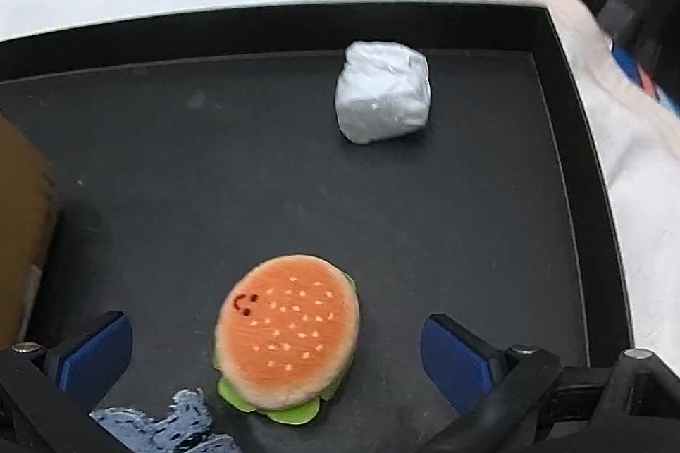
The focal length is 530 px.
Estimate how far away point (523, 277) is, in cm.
20.2
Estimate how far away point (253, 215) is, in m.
0.240
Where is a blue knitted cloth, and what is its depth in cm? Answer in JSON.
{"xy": [176, 437], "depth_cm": 17.6}
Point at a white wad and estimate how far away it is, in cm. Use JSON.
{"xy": [382, 91], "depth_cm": 23.3}
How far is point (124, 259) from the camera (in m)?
0.238
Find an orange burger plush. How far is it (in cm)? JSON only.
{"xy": [287, 334], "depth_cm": 17.2}
